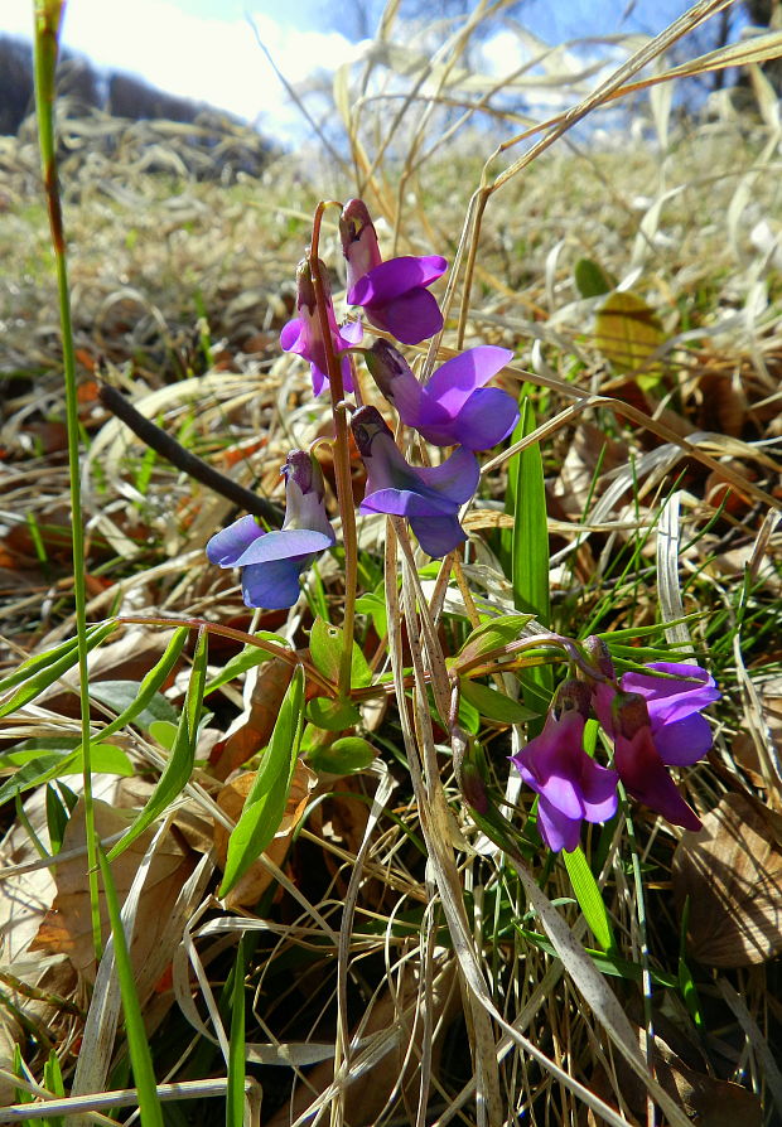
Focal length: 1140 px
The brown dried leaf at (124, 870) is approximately 1.8 cm in width.
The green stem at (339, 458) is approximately 0.1 cm in width.
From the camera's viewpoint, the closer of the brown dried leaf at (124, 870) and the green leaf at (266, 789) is the green leaf.
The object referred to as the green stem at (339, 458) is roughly 4.6 cm long.
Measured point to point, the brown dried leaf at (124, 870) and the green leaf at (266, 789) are 3.0 cm apart.
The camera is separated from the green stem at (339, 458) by 10.6 cm.
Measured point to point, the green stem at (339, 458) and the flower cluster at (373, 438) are 0.4 cm apart.
